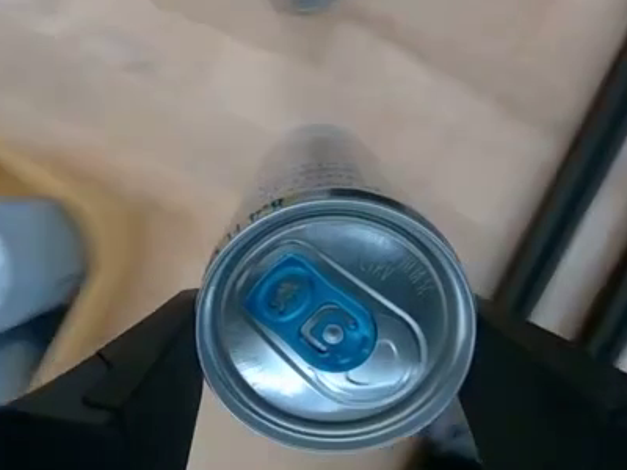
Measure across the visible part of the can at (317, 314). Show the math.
Actual span ≈ 4.9 cm
Edge pixels: (219, 398), (427, 222)
Span in the image = √((427 − 219)² + (398 − 222)²) = 272 px
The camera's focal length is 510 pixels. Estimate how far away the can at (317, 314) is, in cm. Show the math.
Distance from the camera = focal length × actual span ÷ span in the image = 510 × 4.9 ÷ 272 = 9.2 cm
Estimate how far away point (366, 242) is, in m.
0.09
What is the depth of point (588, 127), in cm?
28.8
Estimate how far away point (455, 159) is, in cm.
30.6
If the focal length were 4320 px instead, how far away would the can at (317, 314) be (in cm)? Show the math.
Distance from the camera = focal length × actual span ÷ span in the image = 4320 × 4.9 ÷ 272 = 77.8 cm
